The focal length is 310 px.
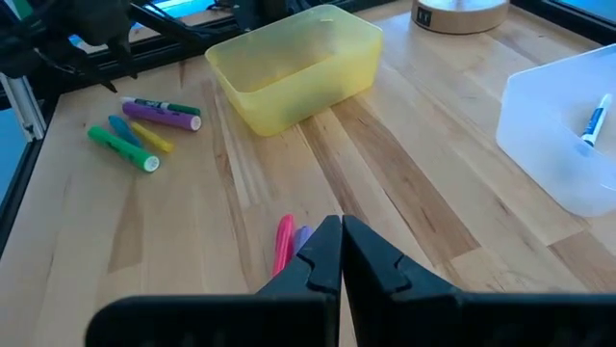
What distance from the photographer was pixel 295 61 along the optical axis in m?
0.412

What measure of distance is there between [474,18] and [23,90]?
631 mm

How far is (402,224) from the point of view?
0.879 feet

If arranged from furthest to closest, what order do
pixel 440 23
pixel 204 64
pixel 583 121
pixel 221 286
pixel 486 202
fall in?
pixel 204 64
pixel 440 23
pixel 583 121
pixel 486 202
pixel 221 286

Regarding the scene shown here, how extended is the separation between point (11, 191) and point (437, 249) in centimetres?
46.1

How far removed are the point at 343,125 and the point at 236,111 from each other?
14.2cm

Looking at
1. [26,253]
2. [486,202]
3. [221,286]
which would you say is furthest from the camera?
[26,253]

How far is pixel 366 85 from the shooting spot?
0.394 metres

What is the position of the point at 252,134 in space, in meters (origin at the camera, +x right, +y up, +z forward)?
(-0.073, 0.045, 0.367)

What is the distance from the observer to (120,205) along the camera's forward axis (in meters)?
0.318

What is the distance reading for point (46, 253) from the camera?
0.291 meters

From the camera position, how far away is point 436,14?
1.498 feet

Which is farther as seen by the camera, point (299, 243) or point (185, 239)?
point (185, 239)

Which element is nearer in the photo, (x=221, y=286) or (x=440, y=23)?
(x=221, y=286)

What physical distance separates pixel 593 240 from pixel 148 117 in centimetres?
48.0

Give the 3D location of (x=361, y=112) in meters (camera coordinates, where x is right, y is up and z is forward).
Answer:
(0.056, 0.072, 0.370)

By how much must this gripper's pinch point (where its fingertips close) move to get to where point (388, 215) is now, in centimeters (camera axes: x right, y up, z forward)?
(5.5, -1.9, 16.6)

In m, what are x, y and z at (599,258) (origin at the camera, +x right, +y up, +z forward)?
(0.213, -0.064, 0.230)

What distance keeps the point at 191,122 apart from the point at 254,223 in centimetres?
16.9

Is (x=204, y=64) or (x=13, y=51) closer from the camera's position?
(x=13, y=51)

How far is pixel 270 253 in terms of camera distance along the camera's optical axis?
264 millimetres

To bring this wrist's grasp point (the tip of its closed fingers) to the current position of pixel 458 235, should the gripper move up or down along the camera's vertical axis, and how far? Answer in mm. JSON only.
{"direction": "down", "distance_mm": 33}

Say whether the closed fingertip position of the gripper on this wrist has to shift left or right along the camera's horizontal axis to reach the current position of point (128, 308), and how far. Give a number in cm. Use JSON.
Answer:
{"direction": "left", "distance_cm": 3.1}

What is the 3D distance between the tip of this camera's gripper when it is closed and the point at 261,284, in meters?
0.164

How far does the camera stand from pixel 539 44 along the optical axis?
41.9cm

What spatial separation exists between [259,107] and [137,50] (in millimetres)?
336

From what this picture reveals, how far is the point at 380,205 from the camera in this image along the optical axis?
0.928 feet
